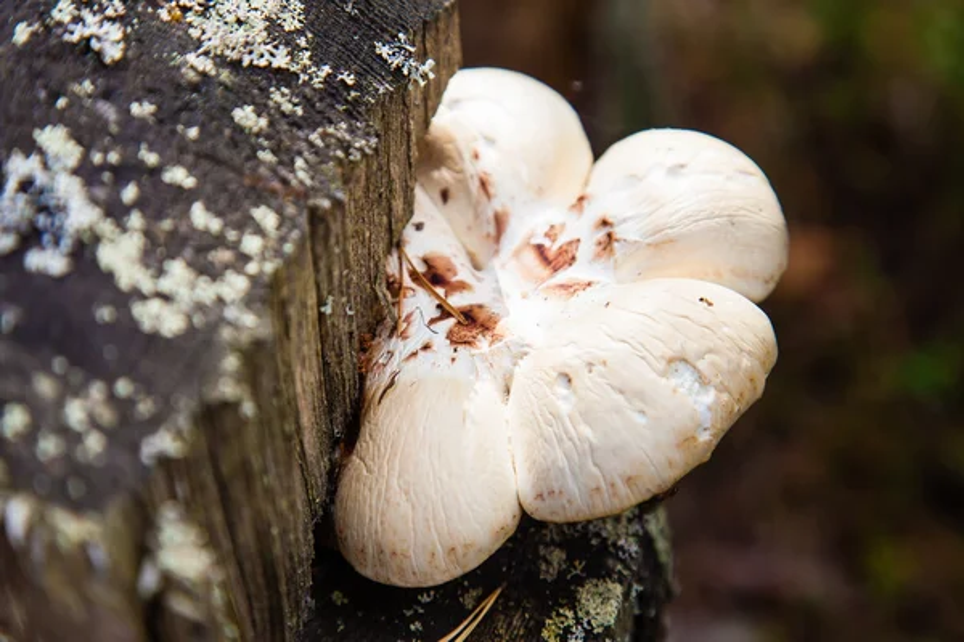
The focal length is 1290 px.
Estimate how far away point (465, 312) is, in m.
0.289
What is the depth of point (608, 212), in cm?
29.8
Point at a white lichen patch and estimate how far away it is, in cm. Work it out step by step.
Position in the image: (405, 60)
Edges: (376, 42), (432, 77)
Span in pixels = sqrt((432 - 376)^2 + (77 - 42)^2) = 66 px
True span ≈ 1.4 cm
Distance = focal length * true span / span in pixels = 1290 * 1.4 / 66 = 27.4 cm
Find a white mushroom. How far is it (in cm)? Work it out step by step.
Position in the image: (551, 329)
Edges: (378, 580), (691, 132)
Span in pixels = sqrt((691 - 378)^2 + (580 - 132)^2) = 547 px
True span ≈ 11.6 cm
Distance = focal length * true span / span in pixels = 1290 * 11.6 / 547 = 27.4 cm
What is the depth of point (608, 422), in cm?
25.8
